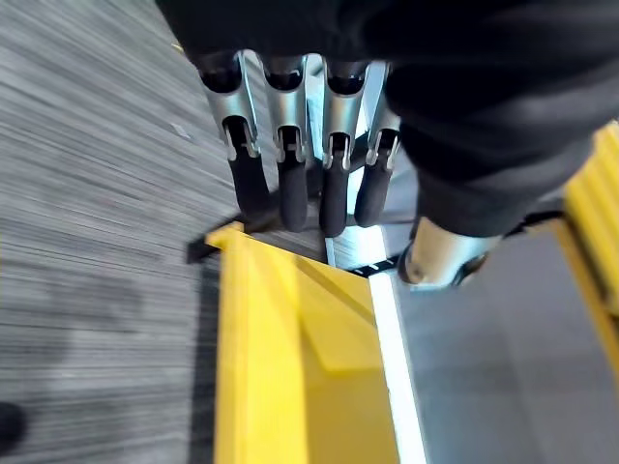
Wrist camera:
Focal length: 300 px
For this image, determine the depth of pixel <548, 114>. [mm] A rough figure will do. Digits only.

42

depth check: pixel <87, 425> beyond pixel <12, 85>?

no

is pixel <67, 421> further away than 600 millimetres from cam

no

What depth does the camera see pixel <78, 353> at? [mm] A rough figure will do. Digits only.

454

